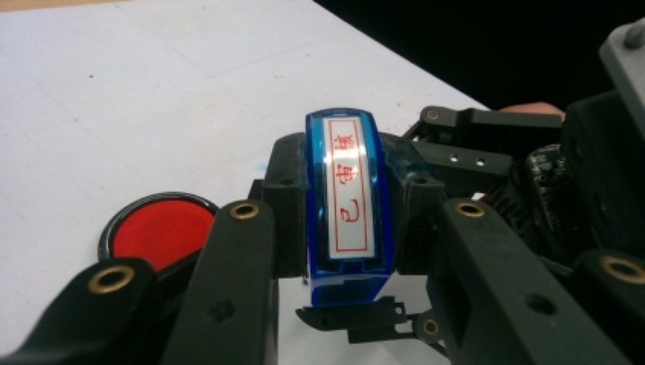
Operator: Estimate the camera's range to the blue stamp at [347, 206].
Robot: 9.0 cm
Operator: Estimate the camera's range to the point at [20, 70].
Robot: 24.8 cm
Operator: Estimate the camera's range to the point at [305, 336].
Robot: 18.3 cm
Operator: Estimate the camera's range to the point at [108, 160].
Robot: 22.0 cm
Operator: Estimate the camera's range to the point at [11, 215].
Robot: 17.9 cm
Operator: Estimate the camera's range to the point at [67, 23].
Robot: 30.1 cm
